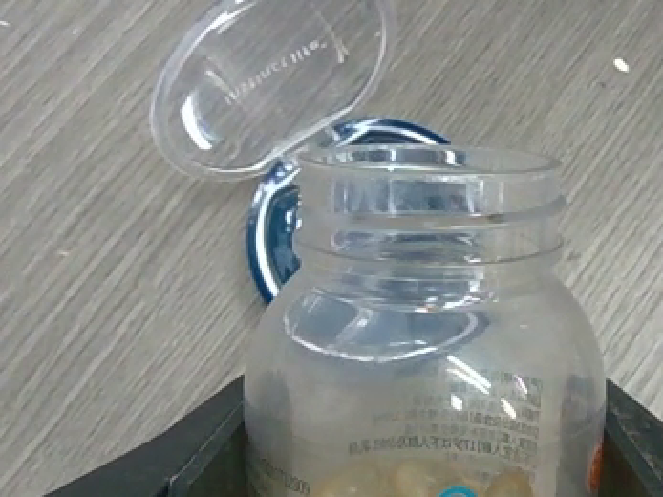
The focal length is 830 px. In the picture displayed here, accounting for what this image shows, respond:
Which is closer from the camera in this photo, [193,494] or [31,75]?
[193,494]

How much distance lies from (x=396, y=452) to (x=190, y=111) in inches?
8.07

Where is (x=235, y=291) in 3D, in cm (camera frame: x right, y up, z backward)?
(-2.9, -1.4, -26.2)

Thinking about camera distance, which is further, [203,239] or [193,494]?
[203,239]

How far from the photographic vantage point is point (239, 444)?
11.5 cm

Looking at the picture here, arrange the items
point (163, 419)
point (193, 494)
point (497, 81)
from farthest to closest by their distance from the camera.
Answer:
point (497, 81) → point (163, 419) → point (193, 494)

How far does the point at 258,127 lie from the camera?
10.91 inches

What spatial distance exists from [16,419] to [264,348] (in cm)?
17.4

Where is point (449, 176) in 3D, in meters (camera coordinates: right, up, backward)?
(0.013, 0.008, -0.092)

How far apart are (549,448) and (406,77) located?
0.654 feet

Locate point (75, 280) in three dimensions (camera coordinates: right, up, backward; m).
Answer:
(-0.078, -0.010, -0.268)

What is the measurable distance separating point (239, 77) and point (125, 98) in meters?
0.04

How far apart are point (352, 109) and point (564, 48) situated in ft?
0.25

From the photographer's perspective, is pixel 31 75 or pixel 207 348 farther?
pixel 31 75

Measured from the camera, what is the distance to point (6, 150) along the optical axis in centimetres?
28.3

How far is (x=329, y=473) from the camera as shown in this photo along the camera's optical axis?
0.10 metres

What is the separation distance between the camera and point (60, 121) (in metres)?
0.28

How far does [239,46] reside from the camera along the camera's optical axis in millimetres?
286

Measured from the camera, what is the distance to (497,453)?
93 millimetres

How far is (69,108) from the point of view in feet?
0.94

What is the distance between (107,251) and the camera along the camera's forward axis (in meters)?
0.27

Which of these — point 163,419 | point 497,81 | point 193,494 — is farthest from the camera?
point 497,81

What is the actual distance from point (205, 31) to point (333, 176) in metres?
0.21
